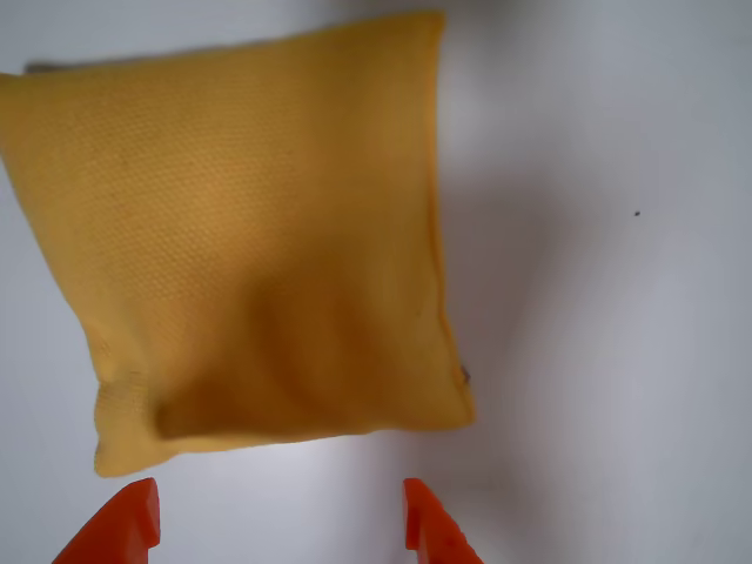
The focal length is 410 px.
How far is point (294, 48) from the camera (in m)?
0.093
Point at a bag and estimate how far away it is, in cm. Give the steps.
Position in the image: (254, 234)
Endpoints: (216, 51), (272, 443)
Size in the image = √((272 − 216)² + (443 − 51)²) = 396 px
True size ≈ 9.7 cm
Distance = focal length × true size / size in the image = 410 × 9.7 / 396 = 10.0 cm
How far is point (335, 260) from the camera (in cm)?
10.1
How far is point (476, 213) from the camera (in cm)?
11.0
